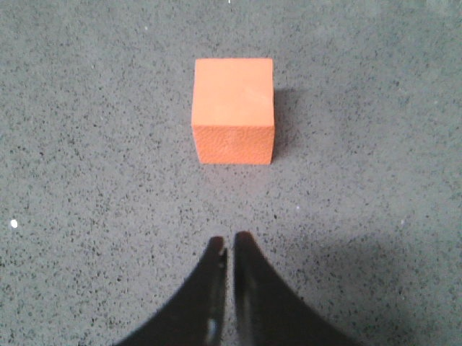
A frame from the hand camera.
* **fingertips to the orange cube (centimetres):** left: 0.1, up: 1.9 and forward: 14.9
